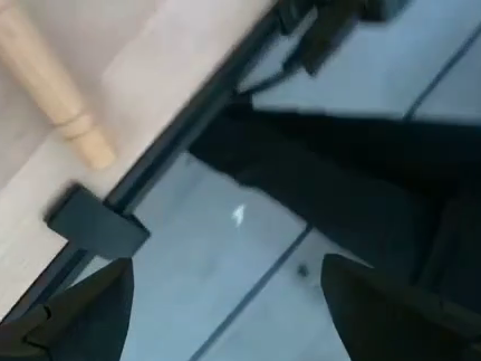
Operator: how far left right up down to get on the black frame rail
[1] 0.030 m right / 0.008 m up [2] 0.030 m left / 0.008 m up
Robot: [2] 0.030 m left / 0.008 m up
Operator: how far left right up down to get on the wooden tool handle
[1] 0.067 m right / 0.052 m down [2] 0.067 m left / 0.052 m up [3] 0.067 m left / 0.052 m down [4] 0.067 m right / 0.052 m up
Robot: [2] 0.067 m left / 0.052 m up
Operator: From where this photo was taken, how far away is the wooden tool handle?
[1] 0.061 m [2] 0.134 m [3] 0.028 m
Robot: [2] 0.134 m
